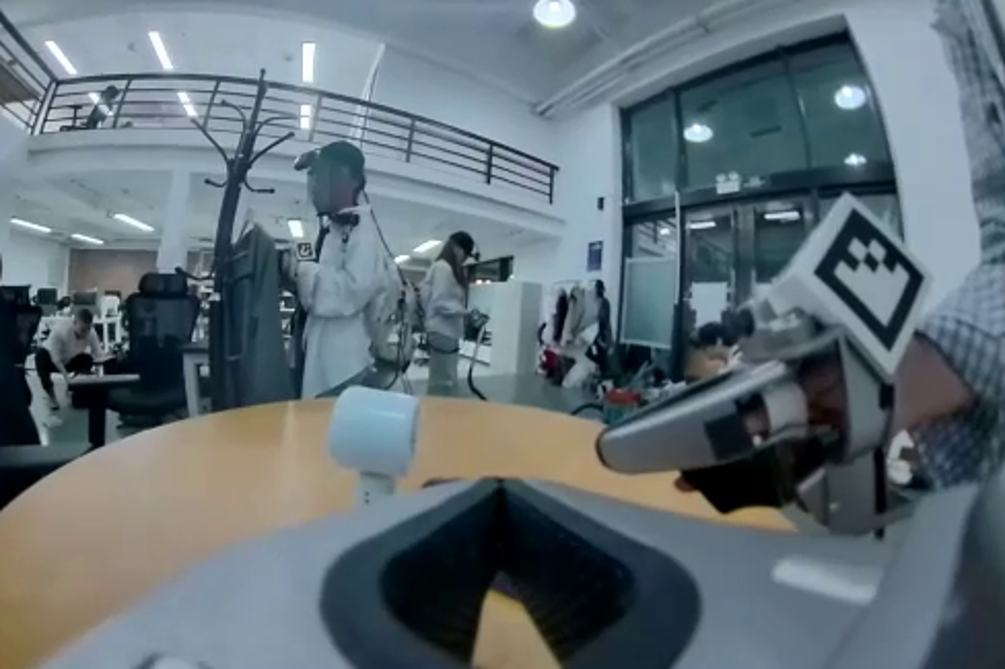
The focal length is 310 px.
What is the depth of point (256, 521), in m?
0.253
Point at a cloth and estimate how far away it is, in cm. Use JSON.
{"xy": [340, 289], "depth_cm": 93.4}
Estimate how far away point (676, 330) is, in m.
3.409
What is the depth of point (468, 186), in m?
3.679
